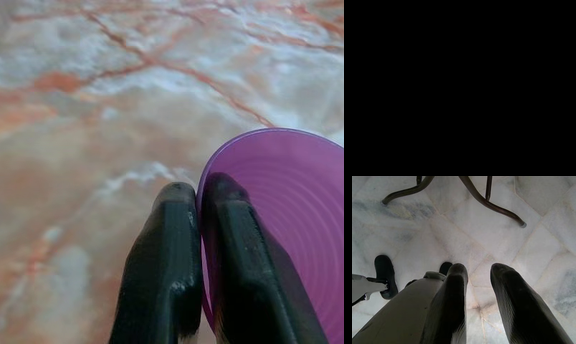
Find the distance between the tiled floor at (548, 228) and the camera. (in centimeters)
Answer: 67.1 cm
Find the depth of the spot at (562, 261). (in centimeters)
Answer: 67.3 cm
Using depth, how far is the spot at (562, 261) from the tiled floor at (548, 228)? (in centimeters)
Answer: 17.0 cm
Please tell me the depth of the spot at (548, 278) as seen from the camera. (in centimeters)
Answer: 67.0 cm
Compute the depth of the spot at (425, 245) in camera coordinates. (in centimeters)
Answer: 64.6 cm
Q: distance between the spot at (534, 211) and the spot at (533, 203)? (in centimeters)
Answer: 4.2 cm
What is the depth value of the spot at (533, 203)? (in centimeters)
Answer: 67.0 cm
What depth would a depth sensor at the camera report for the spot at (430, 254)? (in centimeters)
Answer: 64.6 cm
